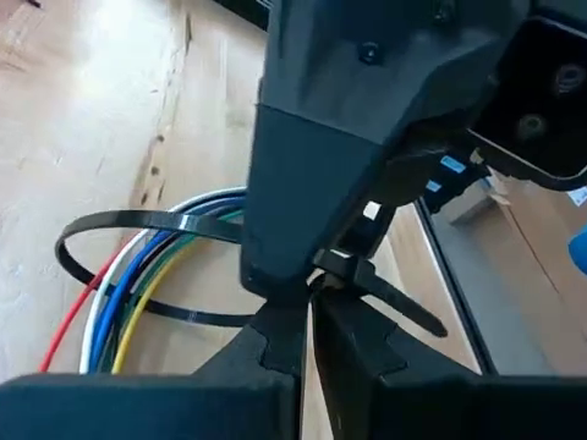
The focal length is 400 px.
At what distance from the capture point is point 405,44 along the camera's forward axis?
8.1 cm

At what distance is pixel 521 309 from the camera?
2451mm

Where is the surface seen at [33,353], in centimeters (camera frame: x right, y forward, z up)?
(-8.4, 12.2, -4.3)

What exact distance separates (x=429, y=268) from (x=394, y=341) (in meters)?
0.253

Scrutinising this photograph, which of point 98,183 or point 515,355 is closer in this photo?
point 98,183

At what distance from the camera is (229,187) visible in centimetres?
22.7

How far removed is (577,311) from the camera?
7.509 feet

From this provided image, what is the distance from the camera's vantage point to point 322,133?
0.084 meters

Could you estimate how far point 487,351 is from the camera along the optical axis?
0.922 ft

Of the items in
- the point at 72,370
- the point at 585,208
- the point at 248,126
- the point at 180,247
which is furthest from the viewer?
the point at 585,208

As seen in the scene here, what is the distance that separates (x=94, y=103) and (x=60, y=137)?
0.115 feet

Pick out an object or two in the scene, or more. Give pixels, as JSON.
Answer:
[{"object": "cables", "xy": [142, 289]}]

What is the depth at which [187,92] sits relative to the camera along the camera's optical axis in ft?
0.859

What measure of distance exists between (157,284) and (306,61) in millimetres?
113

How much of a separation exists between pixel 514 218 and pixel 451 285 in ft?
9.020

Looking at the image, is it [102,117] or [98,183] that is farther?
[102,117]

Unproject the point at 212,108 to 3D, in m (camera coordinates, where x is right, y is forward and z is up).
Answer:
(-0.056, 0.267, 0.076)

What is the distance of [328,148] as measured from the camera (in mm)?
85
